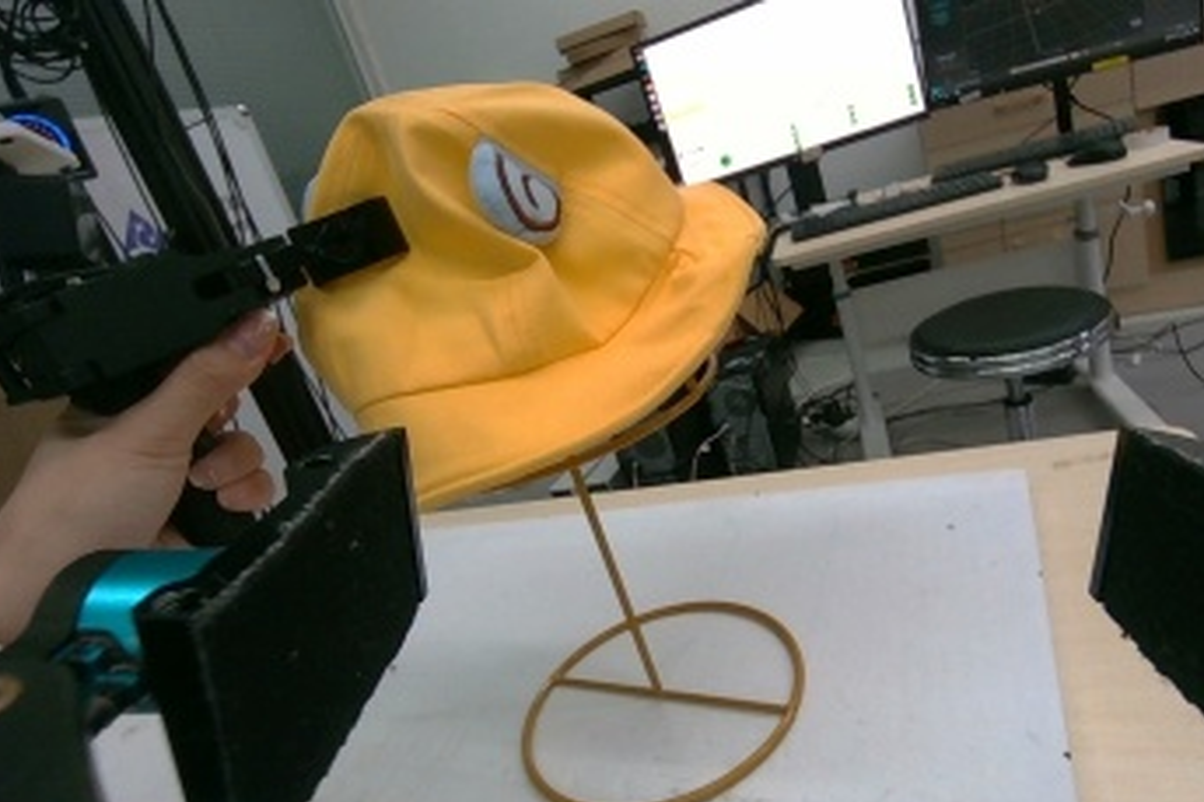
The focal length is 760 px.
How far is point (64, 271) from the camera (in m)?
0.24
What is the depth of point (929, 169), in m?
2.40
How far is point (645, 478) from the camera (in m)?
1.89
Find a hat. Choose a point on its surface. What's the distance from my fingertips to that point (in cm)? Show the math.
Where the fingertips would meet: at (735, 463), depth ≈ 11.2 cm
Hat: at (509, 341), depth ≈ 28.1 cm
Forward = object depth − fingertip depth = 28.1 − 11.2 = 16.9 cm
Right of the fingertips ≈ -7.0 cm
Down from the fingertips ≈ -3.5 cm
Straight-line distance = √(forward² + right² + down²) = √(16.9² + (-7.0)² + (-3.5)²) = 18.6 cm
